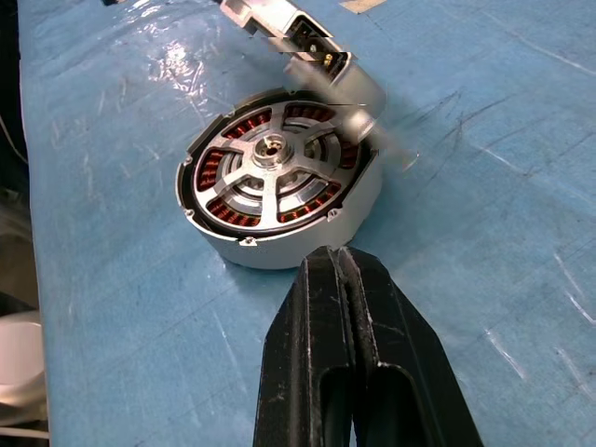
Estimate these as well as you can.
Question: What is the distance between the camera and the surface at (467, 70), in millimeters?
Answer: Roughly 207 mm

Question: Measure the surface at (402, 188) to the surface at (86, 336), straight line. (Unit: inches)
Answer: Roughly 6.6 in

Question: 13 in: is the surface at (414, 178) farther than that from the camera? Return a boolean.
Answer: False

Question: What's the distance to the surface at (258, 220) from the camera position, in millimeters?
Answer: Roughly 154 mm

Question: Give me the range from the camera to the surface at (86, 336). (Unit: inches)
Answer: Roughly 6.9 in

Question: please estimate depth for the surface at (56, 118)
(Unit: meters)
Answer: Roughly 0.289 m

